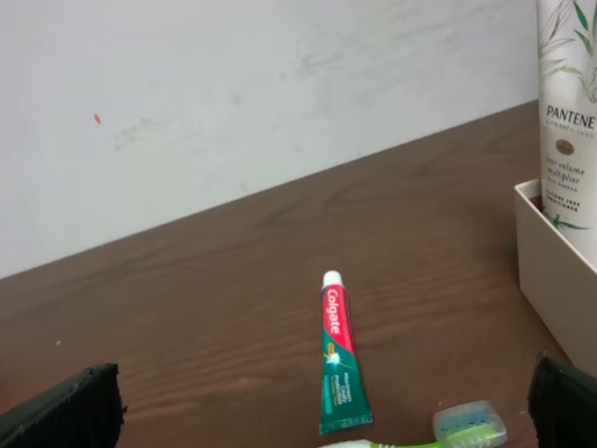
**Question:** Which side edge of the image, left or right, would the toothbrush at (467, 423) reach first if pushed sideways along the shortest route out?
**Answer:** Right.

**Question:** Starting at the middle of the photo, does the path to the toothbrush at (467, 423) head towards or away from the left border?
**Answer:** Away from.

